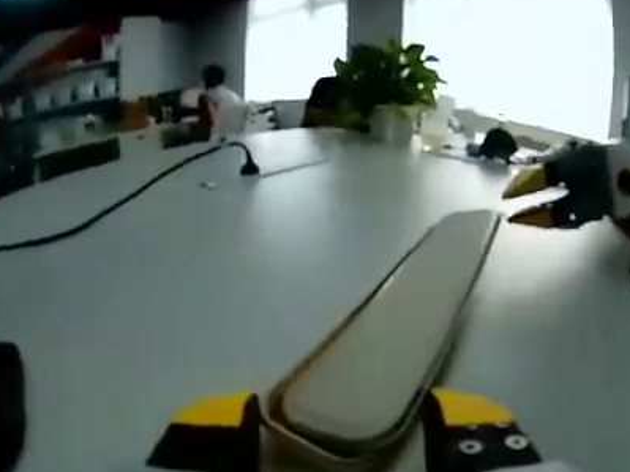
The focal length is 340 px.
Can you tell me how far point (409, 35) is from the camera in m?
2.319

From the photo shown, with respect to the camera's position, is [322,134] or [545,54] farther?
[545,54]

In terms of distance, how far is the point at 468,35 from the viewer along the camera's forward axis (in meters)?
1.998

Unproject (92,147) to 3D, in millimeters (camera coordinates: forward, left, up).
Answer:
(2312, 1936, 772)

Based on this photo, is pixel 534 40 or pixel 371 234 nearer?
pixel 371 234

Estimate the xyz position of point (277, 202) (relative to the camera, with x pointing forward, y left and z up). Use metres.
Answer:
(0.435, 0.050, 0.044)

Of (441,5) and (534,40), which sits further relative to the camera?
(441,5)

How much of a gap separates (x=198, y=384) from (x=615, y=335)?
286 mm

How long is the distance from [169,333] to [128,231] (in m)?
0.219

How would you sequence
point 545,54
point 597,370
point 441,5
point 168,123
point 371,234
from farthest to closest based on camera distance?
point 168,123
point 441,5
point 545,54
point 371,234
point 597,370

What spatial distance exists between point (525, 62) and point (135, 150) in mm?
3050

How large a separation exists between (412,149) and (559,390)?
90.2 centimetres

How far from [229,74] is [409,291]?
450.7cm

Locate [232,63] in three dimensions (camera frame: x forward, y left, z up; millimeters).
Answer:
(3856, 1119, 2264)

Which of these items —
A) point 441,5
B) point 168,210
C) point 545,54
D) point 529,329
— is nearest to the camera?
point 529,329

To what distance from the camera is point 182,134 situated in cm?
264.7

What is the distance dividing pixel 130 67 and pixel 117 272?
4.780 m

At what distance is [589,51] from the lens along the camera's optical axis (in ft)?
4.580

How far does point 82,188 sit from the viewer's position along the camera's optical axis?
1.862 feet

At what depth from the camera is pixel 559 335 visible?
0.572 feet

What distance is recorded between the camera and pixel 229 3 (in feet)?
11.785

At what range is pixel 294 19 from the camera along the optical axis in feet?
9.941

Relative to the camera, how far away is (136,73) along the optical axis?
3729 mm
